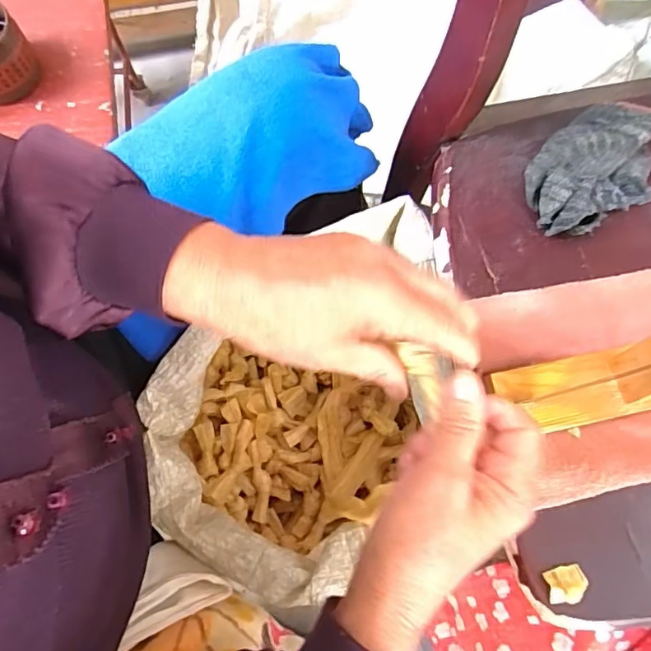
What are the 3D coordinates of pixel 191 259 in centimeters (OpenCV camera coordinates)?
(-6.3, -3.1, 24.6)

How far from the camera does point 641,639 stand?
558mm

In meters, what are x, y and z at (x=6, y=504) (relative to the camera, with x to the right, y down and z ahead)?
(-0.112, 0.063, 0.184)

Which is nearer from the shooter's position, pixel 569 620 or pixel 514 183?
pixel 569 620

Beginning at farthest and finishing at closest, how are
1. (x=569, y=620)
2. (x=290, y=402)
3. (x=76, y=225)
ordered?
1. (x=290, y=402)
2. (x=569, y=620)
3. (x=76, y=225)

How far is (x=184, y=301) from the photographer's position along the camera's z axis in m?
0.25

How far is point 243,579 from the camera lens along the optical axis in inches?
15.53

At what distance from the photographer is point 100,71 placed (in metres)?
0.69

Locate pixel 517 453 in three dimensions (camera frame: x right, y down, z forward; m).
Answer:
(0.097, 0.065, 0.267)

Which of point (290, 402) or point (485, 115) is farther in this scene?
point (290, 402)

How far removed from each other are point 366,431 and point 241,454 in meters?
0.13

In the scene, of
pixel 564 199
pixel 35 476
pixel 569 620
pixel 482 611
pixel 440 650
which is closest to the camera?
pixel 35 476

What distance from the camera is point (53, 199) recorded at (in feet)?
0.81

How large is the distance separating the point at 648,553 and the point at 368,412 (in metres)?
0.26

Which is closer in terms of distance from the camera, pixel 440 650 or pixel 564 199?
pixel 564 199

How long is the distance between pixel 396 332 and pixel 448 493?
0.262ft

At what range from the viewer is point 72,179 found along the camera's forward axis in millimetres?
251

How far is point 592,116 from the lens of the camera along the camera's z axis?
0.43 metres

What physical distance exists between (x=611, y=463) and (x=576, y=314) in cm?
10.9

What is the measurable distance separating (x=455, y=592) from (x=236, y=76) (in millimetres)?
634

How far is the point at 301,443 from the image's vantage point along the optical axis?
53.7 centimetres

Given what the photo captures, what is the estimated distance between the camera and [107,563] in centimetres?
30.1

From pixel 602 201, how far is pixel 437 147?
0.479 feet
